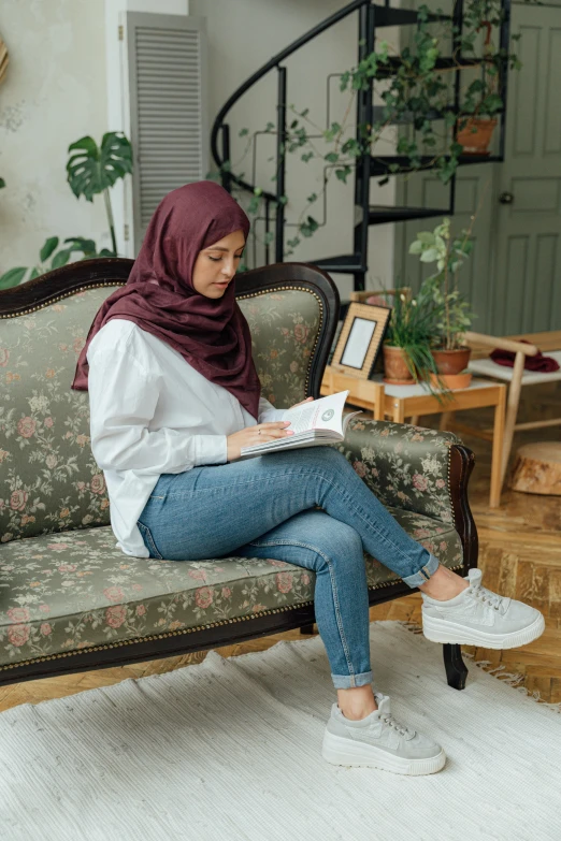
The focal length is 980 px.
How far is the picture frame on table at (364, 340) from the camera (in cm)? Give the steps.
Opposite edges: (372, 305), (349, 374)
Actual span: about 27.5 cm
Span in the image = sqrt((372 - 349)^2 + (374 - 305)^2) = 73 px
Depth = focal length * actual span / span in the image = 980 * 27.5 / 73 = 369.2 cm
